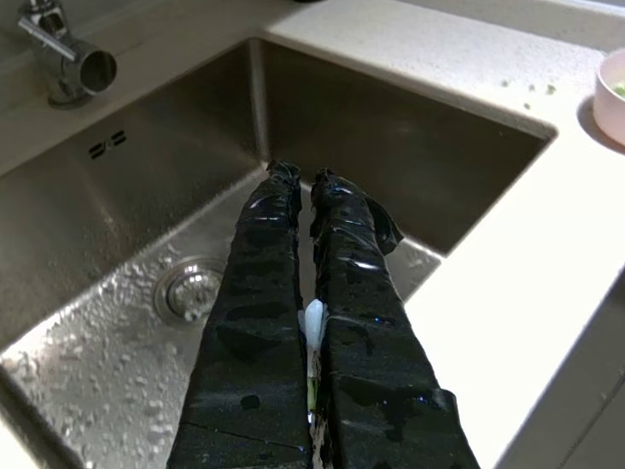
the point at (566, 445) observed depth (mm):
823
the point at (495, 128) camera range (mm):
587
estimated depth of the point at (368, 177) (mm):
736
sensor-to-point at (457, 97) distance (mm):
597
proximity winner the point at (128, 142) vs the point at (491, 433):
point at (491, 433)
